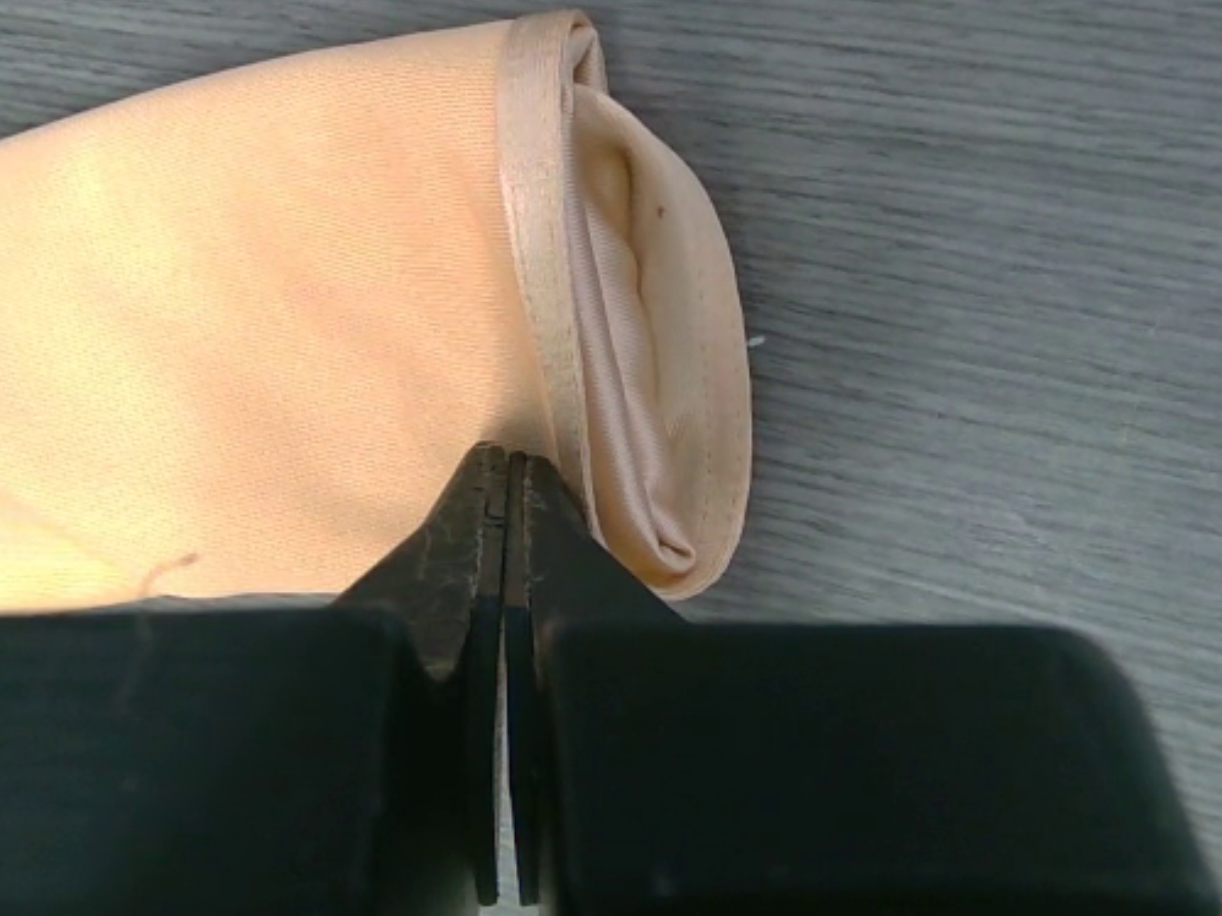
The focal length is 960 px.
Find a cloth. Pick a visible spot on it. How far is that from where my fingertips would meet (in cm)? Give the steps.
Where the fingertips would meet: at (509, 477), depth ~ 14.9 cm
Cloth: at (206, 324), depth ~ 15.1 cm
Forward = object depth - fingertip depth = 15.1 - 14.9 = 0.2 cm
Right of the fingertips ~ -4.8 cm
Down from the fingertips ~ -2.4 cm
Total distance = sqrt(forward**2 + right**2 + down**2) = sqrt(0.2**2 + (-4.8)**2 + (-2.4)**2) = 5.4 cm
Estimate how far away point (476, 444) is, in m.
0.144
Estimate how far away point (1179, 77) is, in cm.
12.3
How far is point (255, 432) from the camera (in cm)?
15.3
